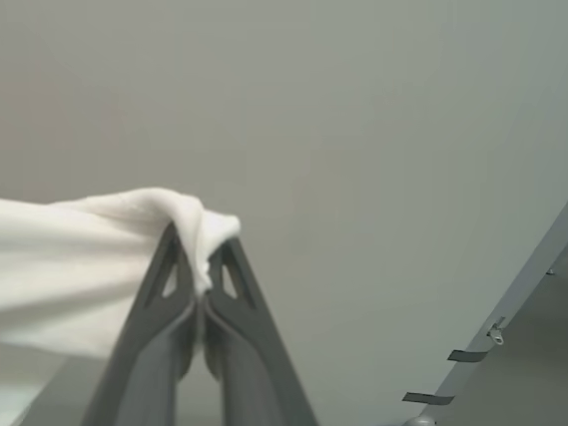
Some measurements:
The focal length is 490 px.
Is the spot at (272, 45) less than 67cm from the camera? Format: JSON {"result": true}
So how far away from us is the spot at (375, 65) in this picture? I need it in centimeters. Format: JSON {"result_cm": 35.3}
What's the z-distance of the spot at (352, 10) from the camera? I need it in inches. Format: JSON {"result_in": 13.0}
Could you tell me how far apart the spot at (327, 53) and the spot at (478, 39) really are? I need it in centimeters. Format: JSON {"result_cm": 10.1}
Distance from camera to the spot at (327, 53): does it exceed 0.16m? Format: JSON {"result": true}
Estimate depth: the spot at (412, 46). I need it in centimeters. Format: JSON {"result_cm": 35.1}
